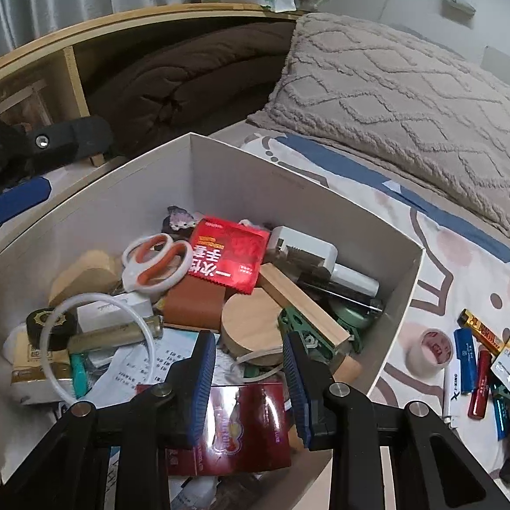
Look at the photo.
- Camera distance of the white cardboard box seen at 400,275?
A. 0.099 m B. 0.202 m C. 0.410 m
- B
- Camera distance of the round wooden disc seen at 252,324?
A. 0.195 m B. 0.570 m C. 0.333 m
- A
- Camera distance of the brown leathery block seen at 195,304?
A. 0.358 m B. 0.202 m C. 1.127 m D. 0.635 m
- B
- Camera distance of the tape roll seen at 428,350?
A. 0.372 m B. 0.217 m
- B
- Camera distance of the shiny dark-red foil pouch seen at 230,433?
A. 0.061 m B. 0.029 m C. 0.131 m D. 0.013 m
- C
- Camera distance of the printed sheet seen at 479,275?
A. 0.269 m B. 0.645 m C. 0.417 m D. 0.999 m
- A
